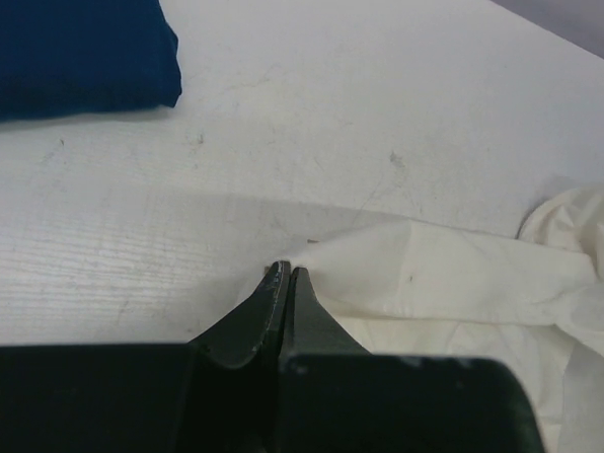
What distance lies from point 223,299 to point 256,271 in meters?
0.03

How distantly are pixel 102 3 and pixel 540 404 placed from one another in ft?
1.65

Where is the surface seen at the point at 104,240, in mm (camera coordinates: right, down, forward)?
(-135, 10, 272)

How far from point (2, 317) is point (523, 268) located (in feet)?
1.45

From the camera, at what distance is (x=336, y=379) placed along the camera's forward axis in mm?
31

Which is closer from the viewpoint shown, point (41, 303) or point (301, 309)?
point (301, 309)

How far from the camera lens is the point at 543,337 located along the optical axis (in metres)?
0.41

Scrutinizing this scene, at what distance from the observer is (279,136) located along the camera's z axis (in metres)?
0.35

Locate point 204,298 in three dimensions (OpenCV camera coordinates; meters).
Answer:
(-0.072, 0.053, 0.294)

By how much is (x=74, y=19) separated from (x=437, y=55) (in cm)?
36.8

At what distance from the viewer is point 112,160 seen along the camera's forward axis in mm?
284

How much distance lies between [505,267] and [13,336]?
1.350 feet

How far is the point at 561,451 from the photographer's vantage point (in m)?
0.43

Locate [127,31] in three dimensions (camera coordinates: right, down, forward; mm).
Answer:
(-119, -133, 271)

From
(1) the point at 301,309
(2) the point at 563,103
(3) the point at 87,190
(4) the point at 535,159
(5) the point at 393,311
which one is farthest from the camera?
(2) the point at 563,103

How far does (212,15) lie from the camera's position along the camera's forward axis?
34.0 centimetres

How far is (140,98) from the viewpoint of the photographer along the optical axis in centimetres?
27.6

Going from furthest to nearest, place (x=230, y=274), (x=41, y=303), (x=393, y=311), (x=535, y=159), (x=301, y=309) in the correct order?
(x=535, y=159) → (x=393, y=311) → (x=230, y=274) → (x=41, y=303) → (x=301, y=309)

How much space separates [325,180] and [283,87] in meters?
0.09

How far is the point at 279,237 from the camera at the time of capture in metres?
0.33

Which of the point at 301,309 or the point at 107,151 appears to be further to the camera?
the point at 107,151

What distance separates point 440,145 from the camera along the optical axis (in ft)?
1.41

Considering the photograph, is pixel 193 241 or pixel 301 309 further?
pixel 193 241
